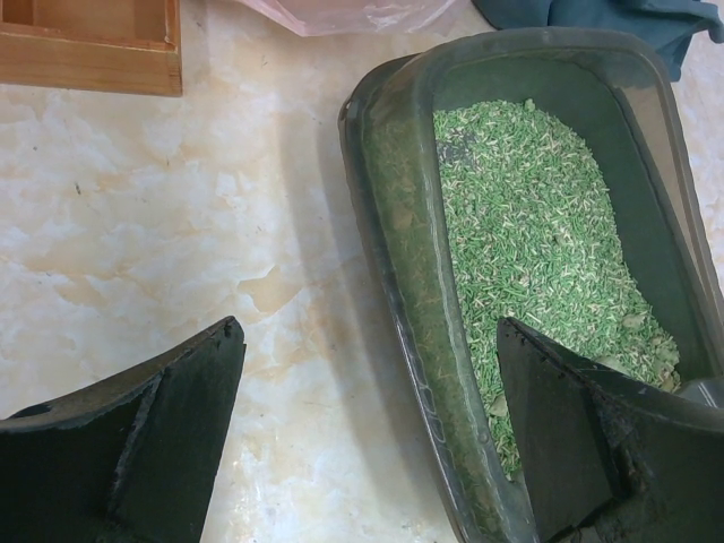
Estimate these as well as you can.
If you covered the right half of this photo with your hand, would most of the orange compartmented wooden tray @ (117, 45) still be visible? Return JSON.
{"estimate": "yes"}
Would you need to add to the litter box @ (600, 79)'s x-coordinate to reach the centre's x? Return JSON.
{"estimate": "no"}
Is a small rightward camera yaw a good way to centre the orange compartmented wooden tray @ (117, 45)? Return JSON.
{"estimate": "no"}
